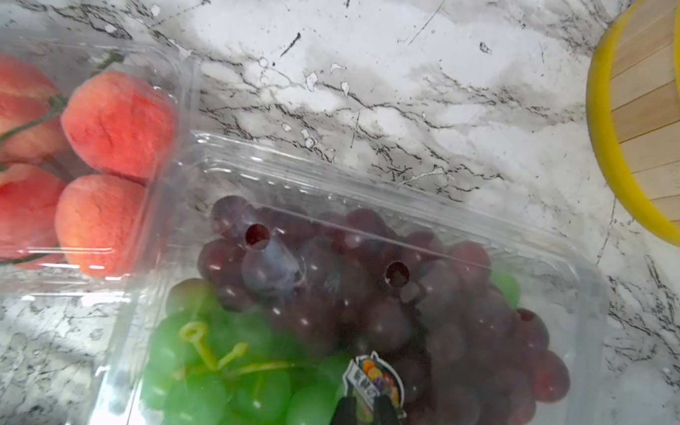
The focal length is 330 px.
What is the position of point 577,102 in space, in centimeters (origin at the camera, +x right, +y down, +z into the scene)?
(15.4, -6.7, 20.7)

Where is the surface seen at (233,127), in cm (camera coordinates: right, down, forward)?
(-5.7, -4.2, 18.8)

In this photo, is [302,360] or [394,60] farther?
[394,60]

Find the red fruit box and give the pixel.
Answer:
(56, 275)

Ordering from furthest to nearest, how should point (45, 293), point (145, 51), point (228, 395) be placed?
point (145, 51) > point (45, 293) > point (228, 395)

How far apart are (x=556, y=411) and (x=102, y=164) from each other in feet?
0.845

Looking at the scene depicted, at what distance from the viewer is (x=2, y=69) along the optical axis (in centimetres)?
14.7

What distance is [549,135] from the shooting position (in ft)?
0.666

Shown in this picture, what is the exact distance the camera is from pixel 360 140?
7.58 inches

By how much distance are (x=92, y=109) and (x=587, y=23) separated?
0.284m

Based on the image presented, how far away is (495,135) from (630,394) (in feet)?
0.558

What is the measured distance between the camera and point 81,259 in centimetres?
13.7

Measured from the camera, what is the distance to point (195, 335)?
106mm

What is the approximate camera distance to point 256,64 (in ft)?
0.634

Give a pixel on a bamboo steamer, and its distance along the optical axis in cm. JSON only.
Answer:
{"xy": [651, 148], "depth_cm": 17.1}

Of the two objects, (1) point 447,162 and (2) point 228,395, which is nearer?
(2) point 228,395

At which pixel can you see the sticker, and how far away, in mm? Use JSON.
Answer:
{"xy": [375, 379], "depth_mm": 102}

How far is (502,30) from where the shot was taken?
209 mm

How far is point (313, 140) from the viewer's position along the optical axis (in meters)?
0.190

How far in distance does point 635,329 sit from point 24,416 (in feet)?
1.087
